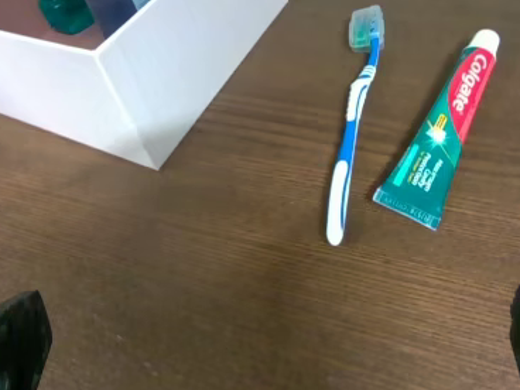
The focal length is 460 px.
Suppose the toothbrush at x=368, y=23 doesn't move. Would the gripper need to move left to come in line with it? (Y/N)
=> N
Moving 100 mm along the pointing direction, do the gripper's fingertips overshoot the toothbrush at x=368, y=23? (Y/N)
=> N
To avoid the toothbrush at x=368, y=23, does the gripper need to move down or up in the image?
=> down
